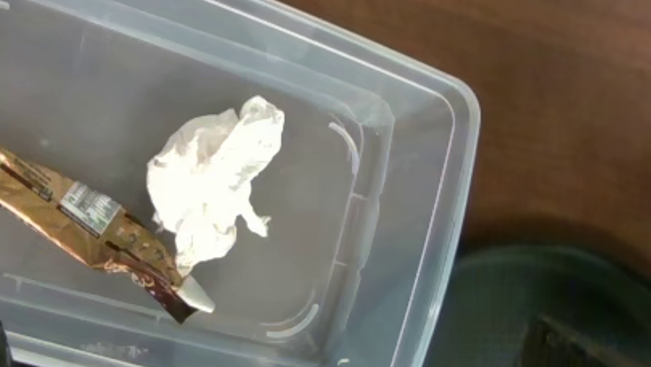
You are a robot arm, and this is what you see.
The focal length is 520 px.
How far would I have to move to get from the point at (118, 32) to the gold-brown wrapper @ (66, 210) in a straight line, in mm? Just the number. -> 118
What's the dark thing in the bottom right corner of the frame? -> a dark, rounded container-like object
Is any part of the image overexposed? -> yes, the crumpled white item is blown out
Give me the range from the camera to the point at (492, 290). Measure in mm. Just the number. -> 399
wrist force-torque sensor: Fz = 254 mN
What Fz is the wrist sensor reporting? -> The wrist force-torque sensor reports an Fz of 254 mN.
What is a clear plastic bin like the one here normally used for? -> storing or holding items
